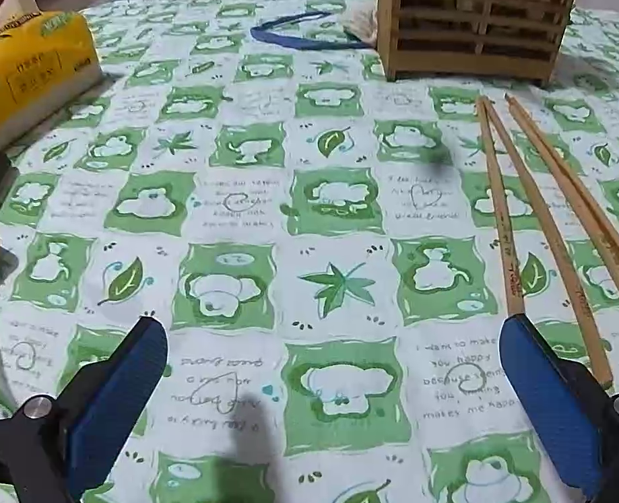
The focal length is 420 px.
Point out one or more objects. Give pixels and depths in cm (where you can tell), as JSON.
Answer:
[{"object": "green-and-white checked tablecloth", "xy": [333, 184], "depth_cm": 21.3}, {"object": "yellow tissue pack", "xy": [23, 69], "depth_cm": 22.5}, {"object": "slatted wooden utensil holder", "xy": [475, 15], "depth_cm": 24.0}, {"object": "blue band", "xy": [306, 32]}]

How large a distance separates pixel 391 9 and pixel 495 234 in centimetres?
16.8

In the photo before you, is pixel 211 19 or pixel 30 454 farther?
pixel 211 19

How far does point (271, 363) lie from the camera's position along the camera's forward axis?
0.507ft

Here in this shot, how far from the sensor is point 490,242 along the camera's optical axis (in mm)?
188

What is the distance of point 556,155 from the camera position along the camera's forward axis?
225 mm

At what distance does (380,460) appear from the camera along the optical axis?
130 millimetres

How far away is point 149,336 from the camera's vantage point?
0.106 meters

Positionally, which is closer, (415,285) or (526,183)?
(415,285)

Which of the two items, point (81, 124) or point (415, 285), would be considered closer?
point (415, 285)

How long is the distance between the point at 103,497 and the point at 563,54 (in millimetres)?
471

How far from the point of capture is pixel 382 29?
27.9 cm

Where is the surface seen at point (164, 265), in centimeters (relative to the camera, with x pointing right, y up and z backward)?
(-6.7, -0.8, -18.2)

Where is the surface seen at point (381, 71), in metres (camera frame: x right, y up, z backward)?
(0.054, 0.137, -0.292)

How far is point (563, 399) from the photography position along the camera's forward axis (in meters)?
0.075

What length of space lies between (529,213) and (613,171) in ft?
0.299

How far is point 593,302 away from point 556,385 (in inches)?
4.53

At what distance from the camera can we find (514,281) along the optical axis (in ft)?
0.567
